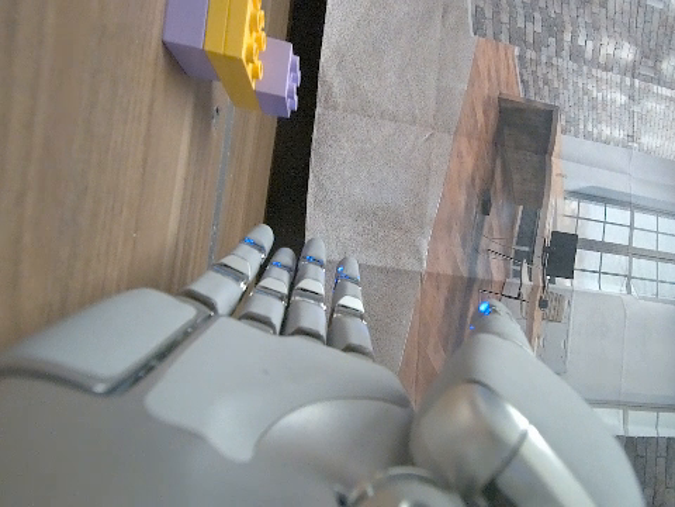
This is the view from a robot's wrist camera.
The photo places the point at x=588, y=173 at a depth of 21 inches.
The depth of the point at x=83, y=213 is 5 inches.
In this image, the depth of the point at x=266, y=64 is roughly 8 inches.
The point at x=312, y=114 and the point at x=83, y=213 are 18 inches apart.
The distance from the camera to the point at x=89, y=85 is 5 inches.
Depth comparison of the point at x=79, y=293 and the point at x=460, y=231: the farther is the point at x=460, y=231.
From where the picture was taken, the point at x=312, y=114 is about 21 inches away.
